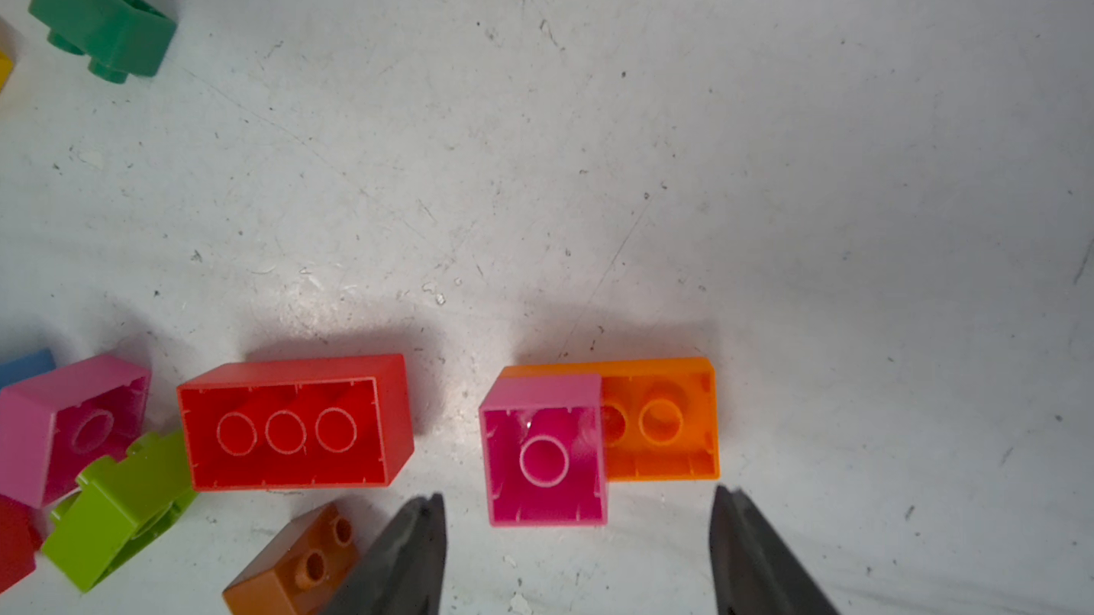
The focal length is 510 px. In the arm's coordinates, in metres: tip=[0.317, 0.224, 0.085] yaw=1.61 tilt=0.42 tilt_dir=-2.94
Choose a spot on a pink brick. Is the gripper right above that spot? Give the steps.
Pink brick: pixel (540, 413)
Spot straight below the gripper: (588, 434)
Error right in the picture ≈ -0.014 m
Error up in the picture ≈ 0.003 m
Picture right, in the arm's axes = (cos(yaw), sin(yaw)) = (cos(1.61), sin(1.61)) = (-0.039, 0.999)
Picture up, in the arm's axes = (-sin(yaw), cos(yaw)) = (-0.999, -0.039)
Move = error right × picture right + error up × picture up = -0.014 × (-0.039, 0.999) + 0.003 × (-0.999, -0.039) = (-0.002, -0.014) m
Target = tip + move = (0.317, 0.224) + (-0.002, -0.014) = (0.315, 0.210) m
Distance to move = √((-0.002)² + (-0.014)²) = 0.014 m
Lined up (within 0.02 m)? 0.014 < 0.02, so yes
